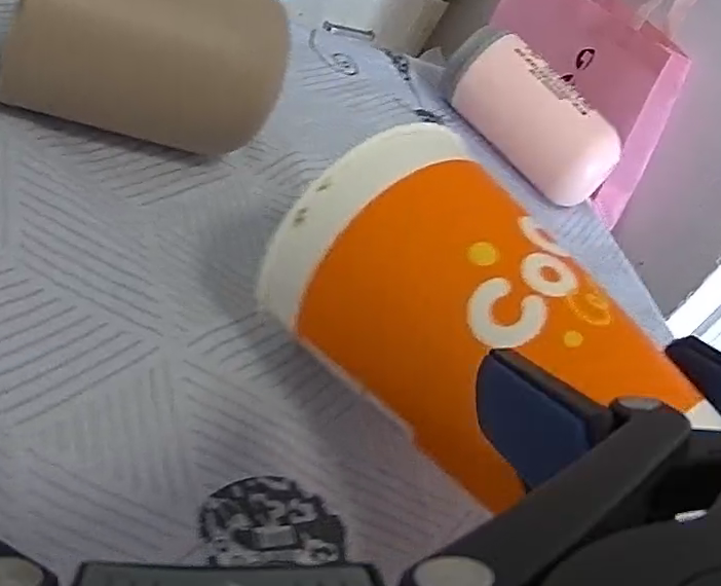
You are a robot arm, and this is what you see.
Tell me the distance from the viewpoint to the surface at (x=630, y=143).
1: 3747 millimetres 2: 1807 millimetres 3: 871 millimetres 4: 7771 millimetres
3
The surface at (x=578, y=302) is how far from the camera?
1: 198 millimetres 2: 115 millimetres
1
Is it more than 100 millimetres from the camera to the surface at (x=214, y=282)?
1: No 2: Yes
2
